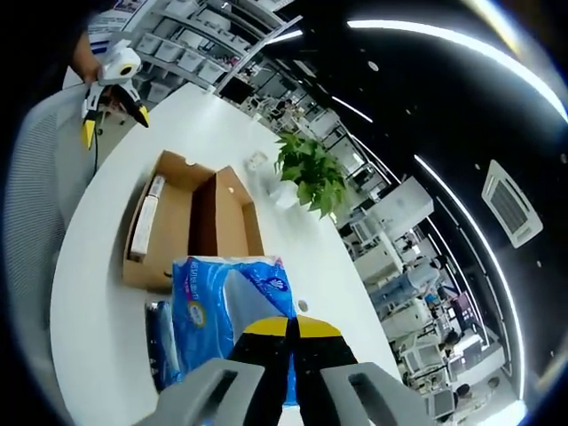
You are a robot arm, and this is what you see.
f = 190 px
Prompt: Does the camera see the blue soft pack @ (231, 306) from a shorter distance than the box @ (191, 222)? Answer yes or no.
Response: yes

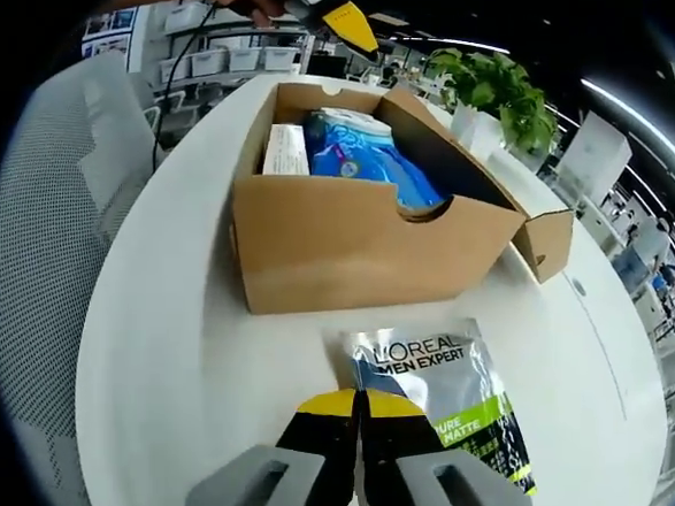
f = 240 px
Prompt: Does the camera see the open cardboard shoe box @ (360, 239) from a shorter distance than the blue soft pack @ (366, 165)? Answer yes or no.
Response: yes

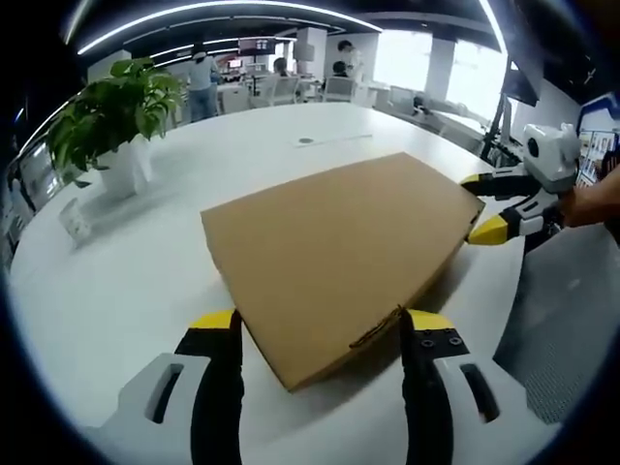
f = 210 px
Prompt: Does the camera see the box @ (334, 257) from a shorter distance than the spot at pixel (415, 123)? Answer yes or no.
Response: yes

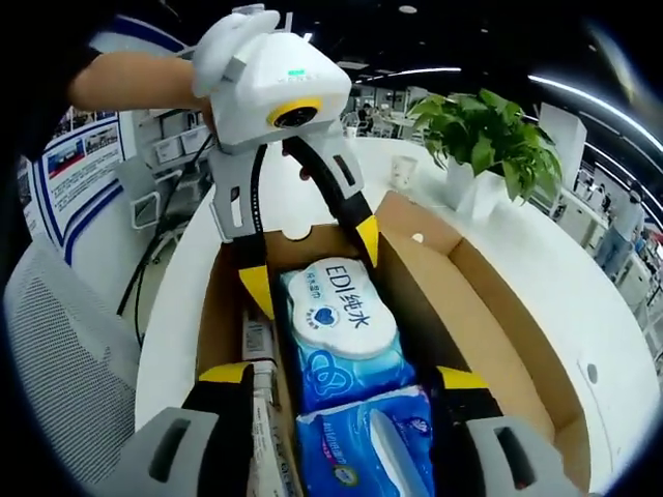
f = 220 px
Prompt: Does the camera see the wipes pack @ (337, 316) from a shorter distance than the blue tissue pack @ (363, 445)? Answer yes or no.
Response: no

